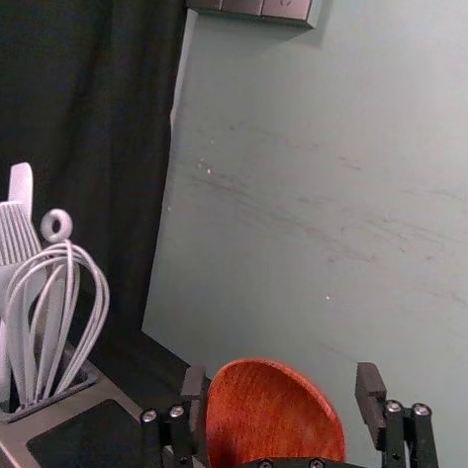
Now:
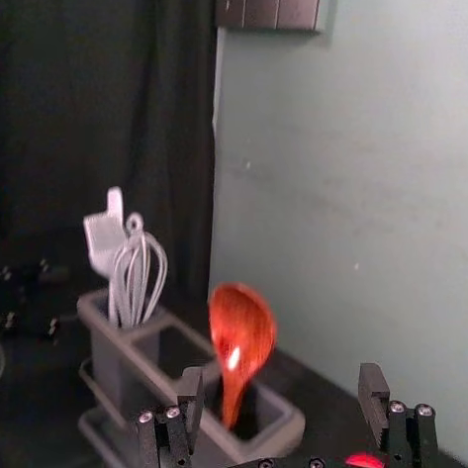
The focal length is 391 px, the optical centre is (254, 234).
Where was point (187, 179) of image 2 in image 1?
[132, 181]
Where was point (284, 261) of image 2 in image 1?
[240, 288]
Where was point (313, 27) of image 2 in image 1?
[305, 18]
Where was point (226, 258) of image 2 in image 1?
[169, 279]
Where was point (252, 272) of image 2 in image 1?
[200, 297]
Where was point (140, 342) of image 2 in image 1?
[41, 443]
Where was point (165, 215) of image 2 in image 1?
[101, 221]
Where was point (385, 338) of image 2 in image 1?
[353, 386]
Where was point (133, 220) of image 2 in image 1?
[53, 218]
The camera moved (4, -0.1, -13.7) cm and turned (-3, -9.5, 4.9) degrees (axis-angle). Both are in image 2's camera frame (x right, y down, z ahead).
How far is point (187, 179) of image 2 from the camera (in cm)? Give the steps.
Same point in image 1: (132, 181)
Lens distortion: small
Without the rotation = (132, 181) rotated by (3, 9.5, -4.9) degrees = (195, 170)
Parallax in y = 170 - 179 = -9 px, too small to triangulate
Depth ≈ 98.6 cm
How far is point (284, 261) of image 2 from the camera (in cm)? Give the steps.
Same point in image 1: (240, 288)
Lens distortion: small
Without the rotation = (240, 288) rotated by (3, 9.5, -4.9) degrees = (309, 266)
Parallax in x = 309 - 284 = 25 px
Pixels from centre = 309 - 254 = 55 px
Depth = (focal length * move right - pixels from centre * move ahead) / parallax = (391 * 4 - 55 * (-13.7)) / 25 = (1564 - (-753.5)) / 25 = 2317.5 / 25 = 92.7 cm
